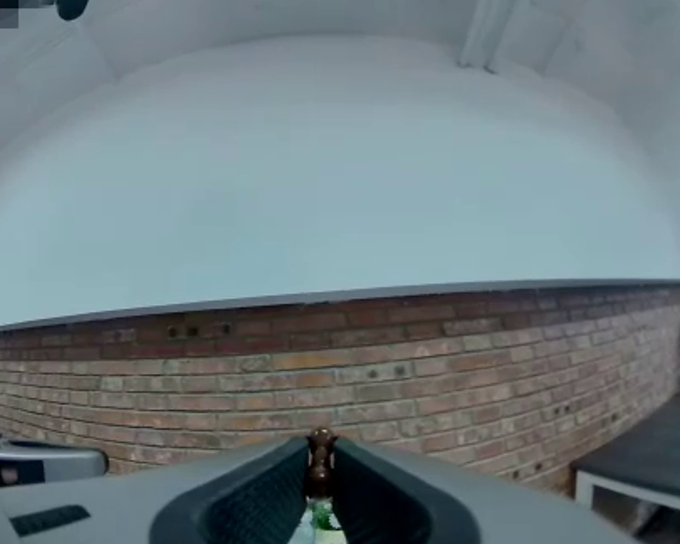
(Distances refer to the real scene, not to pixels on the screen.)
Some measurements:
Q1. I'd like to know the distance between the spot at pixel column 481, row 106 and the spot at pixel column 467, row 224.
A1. approx. 0.760 m

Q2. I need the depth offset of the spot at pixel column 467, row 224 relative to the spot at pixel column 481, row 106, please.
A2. approx. -0.296 m

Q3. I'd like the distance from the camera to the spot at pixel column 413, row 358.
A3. approx. 0.730 m

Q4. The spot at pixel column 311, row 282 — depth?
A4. approx. 0.661 m

